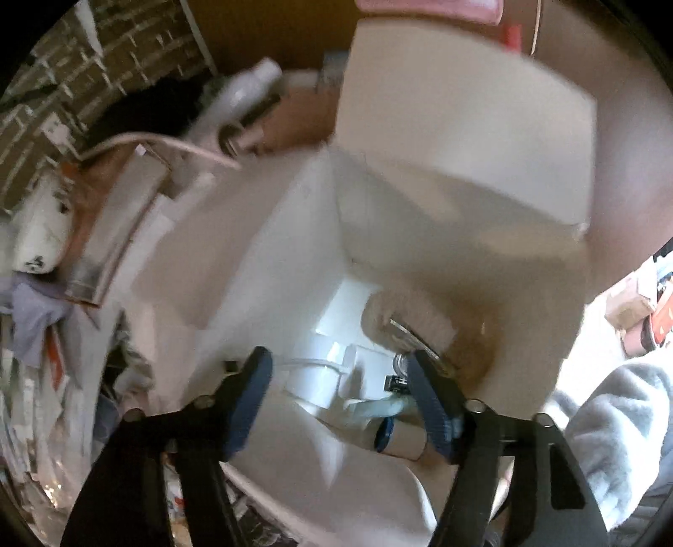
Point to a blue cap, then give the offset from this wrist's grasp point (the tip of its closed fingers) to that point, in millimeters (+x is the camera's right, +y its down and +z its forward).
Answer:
(383, 434), offset (37, 80, 46)

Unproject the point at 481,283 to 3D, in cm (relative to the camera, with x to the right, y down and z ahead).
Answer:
(10.5, -0.2, 16.7)

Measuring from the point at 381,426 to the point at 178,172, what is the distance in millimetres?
290

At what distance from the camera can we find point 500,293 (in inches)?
6.53

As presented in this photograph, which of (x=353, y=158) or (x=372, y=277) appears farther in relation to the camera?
(x=372, y=277)

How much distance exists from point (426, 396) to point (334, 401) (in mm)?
133

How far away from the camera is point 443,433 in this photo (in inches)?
2.52

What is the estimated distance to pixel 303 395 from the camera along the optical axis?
19.9cm

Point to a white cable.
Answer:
(311,364)

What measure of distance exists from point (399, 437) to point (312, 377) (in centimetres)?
8.7

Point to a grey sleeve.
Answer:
(618, 421)

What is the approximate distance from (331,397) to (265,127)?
0.803 ft

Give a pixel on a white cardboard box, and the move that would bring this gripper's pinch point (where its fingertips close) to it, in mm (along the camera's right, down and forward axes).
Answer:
(269,253), offset (-32, -51, -9)

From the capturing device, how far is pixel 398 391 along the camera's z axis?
19.4 centimetres

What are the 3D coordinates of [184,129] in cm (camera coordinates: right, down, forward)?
(-22.6, -23.6, 28.5)

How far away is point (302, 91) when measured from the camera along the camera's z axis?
0.20m

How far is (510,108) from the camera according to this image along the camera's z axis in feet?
0.24

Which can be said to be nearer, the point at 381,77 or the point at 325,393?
the point at 381,77

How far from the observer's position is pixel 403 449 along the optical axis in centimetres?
17.1

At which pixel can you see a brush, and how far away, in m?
(408, 324), 0.201 m

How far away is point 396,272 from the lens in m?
0.21

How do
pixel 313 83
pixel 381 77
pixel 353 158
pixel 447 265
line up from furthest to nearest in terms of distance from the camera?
pixel 313 83
pixel 447 265
pixel 353 158
pixel 381 77
